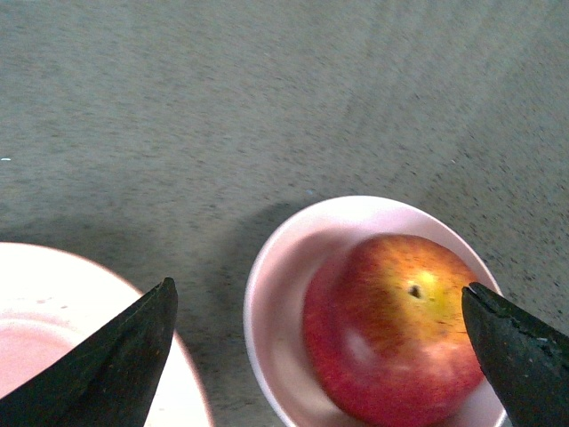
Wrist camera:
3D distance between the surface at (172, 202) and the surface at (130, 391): 6.4 inches
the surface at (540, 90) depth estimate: 13.5 inches
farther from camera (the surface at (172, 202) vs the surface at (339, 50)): the surface at (339, 50)
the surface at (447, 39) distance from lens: 14.8 inches
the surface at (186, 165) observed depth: 9.7 inches
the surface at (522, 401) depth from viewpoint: 3.1 inches
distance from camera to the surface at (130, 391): 3.1 inches
